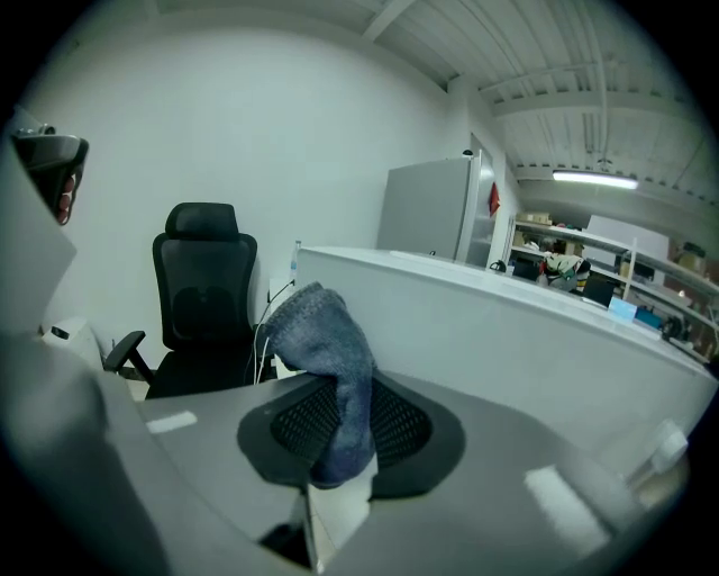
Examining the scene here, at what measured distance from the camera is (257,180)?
0.718 metres

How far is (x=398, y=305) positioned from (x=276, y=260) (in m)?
0.948

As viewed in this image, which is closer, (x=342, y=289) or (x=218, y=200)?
(x=342, y=289)

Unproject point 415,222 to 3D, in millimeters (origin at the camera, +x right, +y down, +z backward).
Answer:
(291, -332, -825)

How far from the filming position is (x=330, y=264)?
0.121 m

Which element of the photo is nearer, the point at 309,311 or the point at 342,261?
the point at 309,311

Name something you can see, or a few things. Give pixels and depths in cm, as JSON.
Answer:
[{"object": "cloth", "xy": [329, 349], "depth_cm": 8.9}]

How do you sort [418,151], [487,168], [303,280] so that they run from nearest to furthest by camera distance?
[303,280], [487,168], [418,151]

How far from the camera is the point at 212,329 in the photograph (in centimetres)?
67.3

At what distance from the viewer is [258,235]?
80.9cm

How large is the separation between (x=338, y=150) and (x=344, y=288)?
1.095 metres

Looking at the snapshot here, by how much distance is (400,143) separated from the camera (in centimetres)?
99.1

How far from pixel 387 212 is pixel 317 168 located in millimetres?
480

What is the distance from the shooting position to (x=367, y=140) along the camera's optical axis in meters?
0.893

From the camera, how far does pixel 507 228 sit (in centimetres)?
219.1

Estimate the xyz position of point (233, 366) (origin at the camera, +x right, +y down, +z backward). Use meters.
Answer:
(-0.578, 0.367, -0.630)

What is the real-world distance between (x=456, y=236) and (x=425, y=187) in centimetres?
31.2

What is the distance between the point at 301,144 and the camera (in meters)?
0.748
